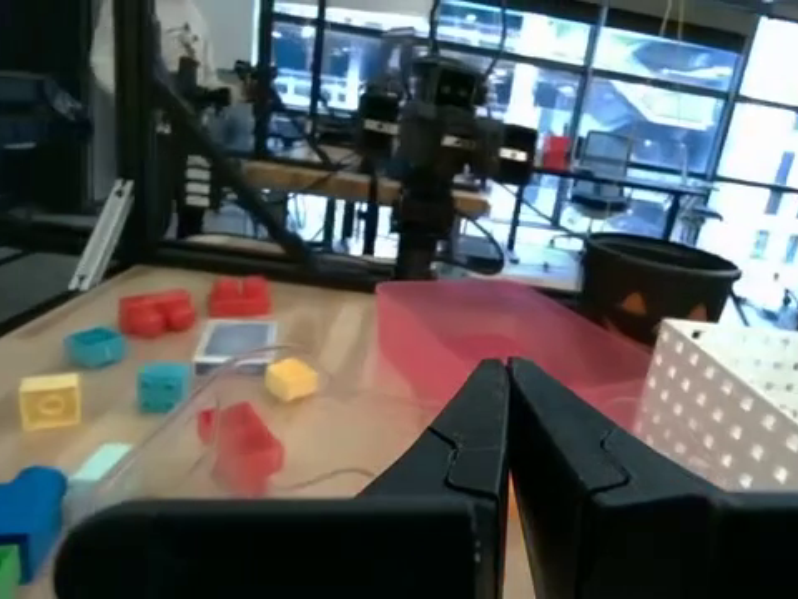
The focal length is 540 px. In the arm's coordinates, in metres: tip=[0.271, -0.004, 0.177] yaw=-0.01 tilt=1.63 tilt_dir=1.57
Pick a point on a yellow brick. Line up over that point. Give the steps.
Yellow brick: at (52, 398)
Going straight down, the gripper lands: below the picture
Offset right in the picture ~ -0.276 m
Offset up in the picture ~ 0.231 m
Picture right, in the arm's axes = (cos(yaw), sin(yaw)) = (cos(-0.01), sin(-0.01)) = (1.000, -0.010)
Picture up, in the arm's axes = (-sin(yaw), cos(yaw)) = (0.010, 1.000)
Move = offset right * picture right + offset up * picture up = -0.276 * (1.000, -0.010) + 0.231 * (0.010, 1.000) = (-0.274, 0.234) m
Goal = tip + move = (0.271, -0.004) + (-0.274, 0.234) = (-0.003, 0.230) m
Distance to move = sqrt((-0.274)**2 + 0.234**2) = 0.360 m
Lined up before moving (within 0.02 m)? 0.360 >= 0.02, so no
